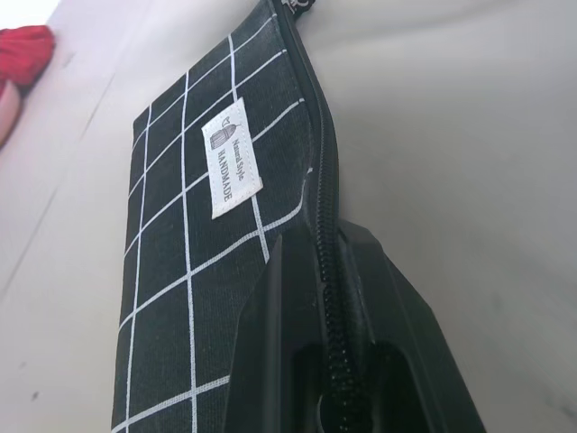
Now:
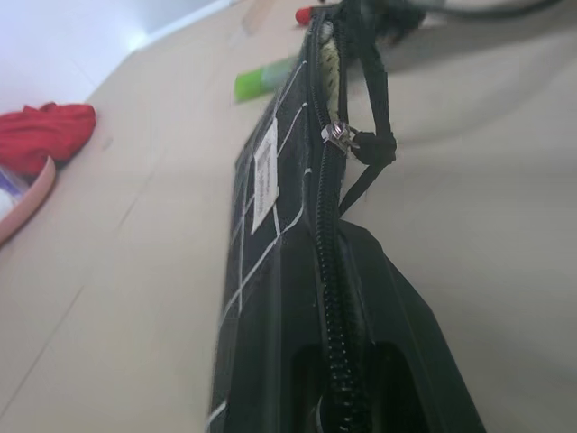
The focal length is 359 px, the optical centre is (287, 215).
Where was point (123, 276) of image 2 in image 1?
[90, 170]
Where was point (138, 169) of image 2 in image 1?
[98, 75]
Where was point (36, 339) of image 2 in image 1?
[18, 240]
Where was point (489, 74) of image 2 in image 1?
out of view
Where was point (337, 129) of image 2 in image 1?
moved
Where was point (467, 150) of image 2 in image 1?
out of view
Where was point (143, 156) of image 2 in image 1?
[102, 63]
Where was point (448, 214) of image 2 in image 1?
[390, 33]
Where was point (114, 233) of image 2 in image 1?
[79, 137]
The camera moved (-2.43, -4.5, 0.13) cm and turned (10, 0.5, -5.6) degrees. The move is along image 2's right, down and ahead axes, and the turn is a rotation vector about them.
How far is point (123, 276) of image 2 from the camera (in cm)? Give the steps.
Same point in image 1: (90, 170)
Lens distortion: small
Corrected for the turn = (90, 170) rotated by (-10, -0.5, 5.6) degrees = (90, 214)
Disparity in y = 214 - 276 = -62 px
Pixels from centre = 214 - 215 = -1 px
Depth = (focal length * move down - pixels from centre * move ahead) / disparity = (359 * (-4.5) - (-1) * 0.13) / (-62) = (-1615.5 - (-0.13)) / (-62) = -1615.37 / (-62) = 26.1 cm
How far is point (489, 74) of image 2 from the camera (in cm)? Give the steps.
Same point in image 1: out of view, so can't triangulate
Depth by eye: about 20.9 cm
